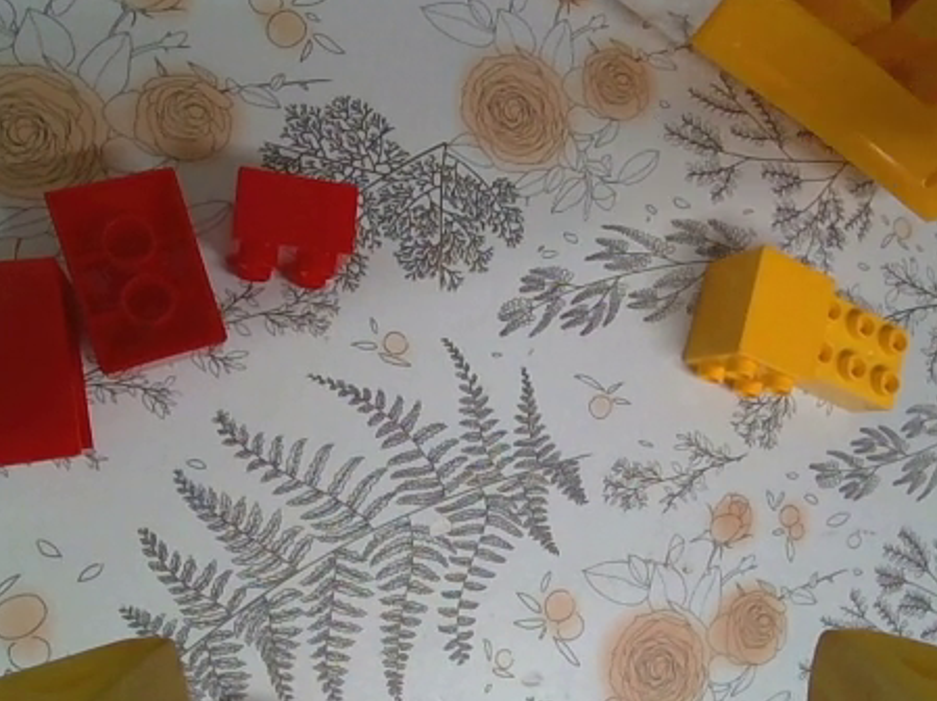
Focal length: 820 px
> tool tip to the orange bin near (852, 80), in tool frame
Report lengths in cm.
12.3 centimetres right / 4.2 centimetres up / 22.1 centimetres forward
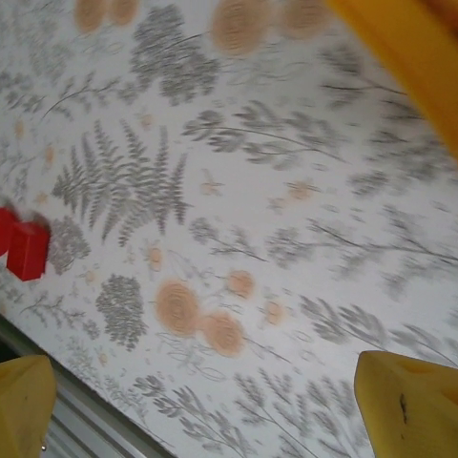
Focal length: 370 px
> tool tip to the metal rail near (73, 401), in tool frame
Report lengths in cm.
12.1 centimetres left / 22.8 centimetres down / 18.3 centimetres forward
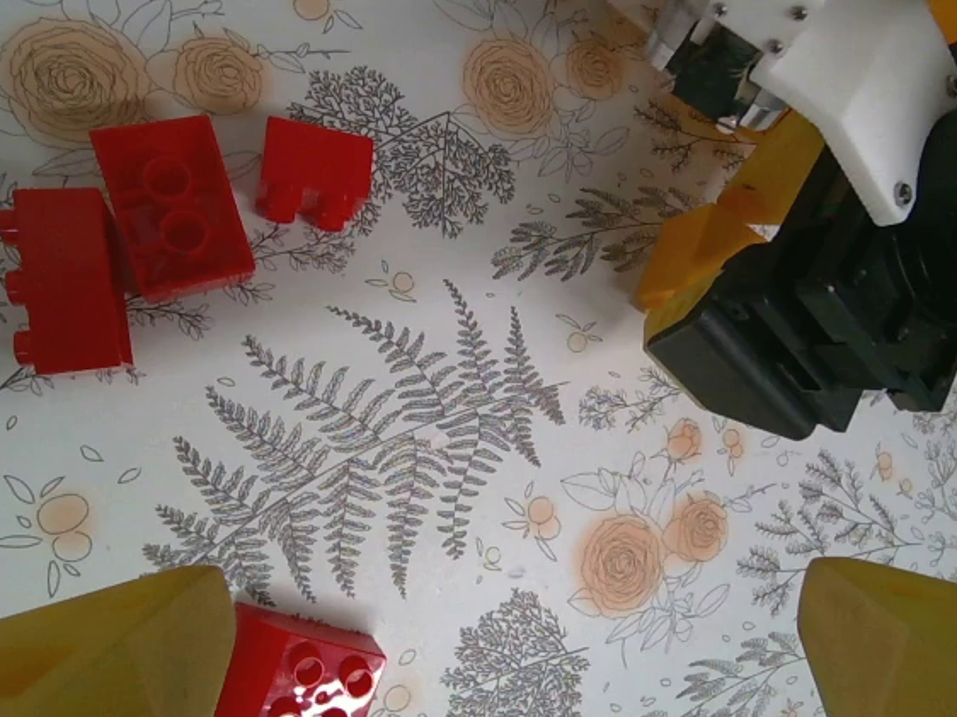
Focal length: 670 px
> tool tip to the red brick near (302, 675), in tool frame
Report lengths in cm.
6.2 centimetres left / 10.1 centimetres down / 6.4 centimetres forward
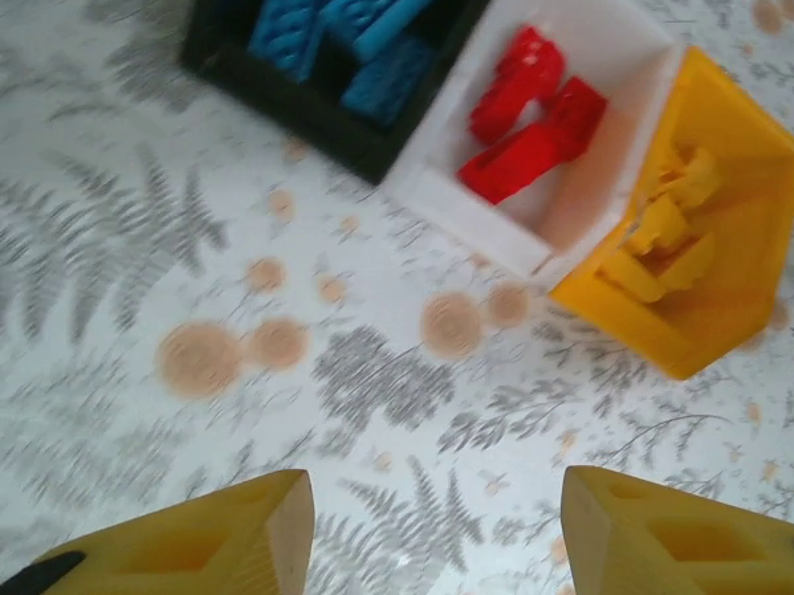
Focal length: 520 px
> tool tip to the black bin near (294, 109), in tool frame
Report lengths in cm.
7.3 centimetres left / 4.5 centimetres up / 21.9 centimetres forward
